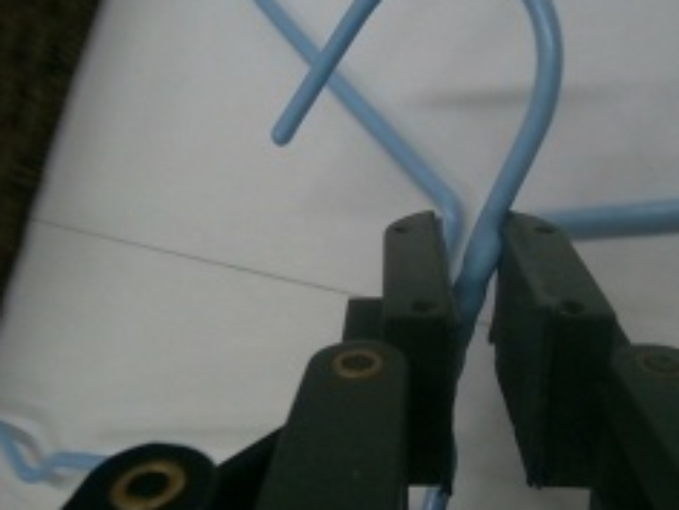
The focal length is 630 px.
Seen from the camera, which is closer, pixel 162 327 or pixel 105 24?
pixel 162 327

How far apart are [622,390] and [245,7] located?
0.592ft

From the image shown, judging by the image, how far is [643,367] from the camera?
0.219 ft

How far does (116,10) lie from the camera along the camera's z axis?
0.845 feet

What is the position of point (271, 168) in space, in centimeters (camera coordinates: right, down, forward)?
(-1.9, -2.5, 18.1)

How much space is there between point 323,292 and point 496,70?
68 mm

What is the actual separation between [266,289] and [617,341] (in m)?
0.114

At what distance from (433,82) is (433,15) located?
0.061ft

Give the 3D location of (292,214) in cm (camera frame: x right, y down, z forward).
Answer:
(-1.2, -1.1, 17.2)

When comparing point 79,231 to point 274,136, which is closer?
point 274,136

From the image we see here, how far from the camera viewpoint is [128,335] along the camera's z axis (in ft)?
0.681

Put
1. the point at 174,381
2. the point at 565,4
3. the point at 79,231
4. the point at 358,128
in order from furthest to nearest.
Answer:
the point at 79,231, the point at 174,381, the point at 358,128, the point at 565,4

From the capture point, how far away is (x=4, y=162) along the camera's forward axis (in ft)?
0.828

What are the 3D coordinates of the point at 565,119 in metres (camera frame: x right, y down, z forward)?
(0.048, -0.029, 0.127)

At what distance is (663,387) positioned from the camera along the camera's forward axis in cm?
6.3

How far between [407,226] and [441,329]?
0.108 feet

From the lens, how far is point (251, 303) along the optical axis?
17.5 centimetres

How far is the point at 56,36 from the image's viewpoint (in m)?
0.257

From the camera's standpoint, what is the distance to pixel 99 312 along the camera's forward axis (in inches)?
8.67

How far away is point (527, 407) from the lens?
76 millimetres

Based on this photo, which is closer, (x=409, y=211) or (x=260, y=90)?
(x=409, y=211)

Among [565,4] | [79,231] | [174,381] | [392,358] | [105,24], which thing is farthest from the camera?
[105,24]

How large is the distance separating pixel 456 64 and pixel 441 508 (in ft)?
0.326
